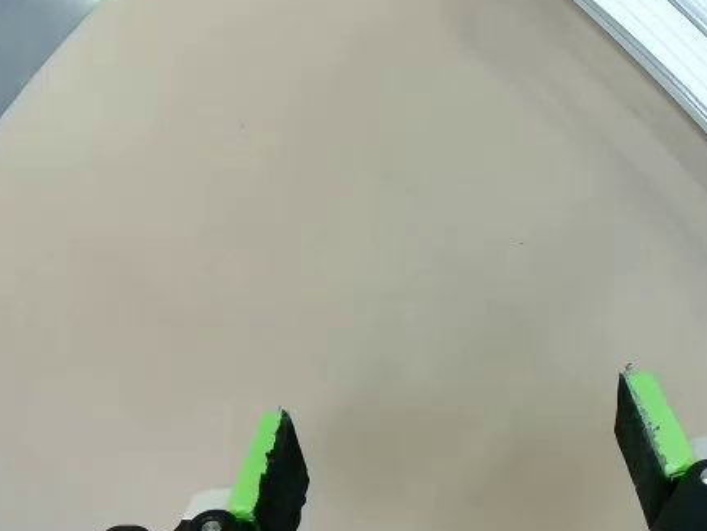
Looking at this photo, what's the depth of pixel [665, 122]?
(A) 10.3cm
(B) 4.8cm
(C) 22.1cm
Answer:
(C)
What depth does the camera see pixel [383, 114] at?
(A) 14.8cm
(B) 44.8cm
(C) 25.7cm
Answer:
(C)
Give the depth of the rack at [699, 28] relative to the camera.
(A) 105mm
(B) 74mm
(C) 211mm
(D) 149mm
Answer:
(C)
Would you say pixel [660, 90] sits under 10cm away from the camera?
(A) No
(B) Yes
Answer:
(A)
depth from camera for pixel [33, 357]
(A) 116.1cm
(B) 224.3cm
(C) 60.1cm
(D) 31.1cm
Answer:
(D)
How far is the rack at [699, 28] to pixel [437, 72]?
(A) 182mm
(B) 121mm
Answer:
(B)
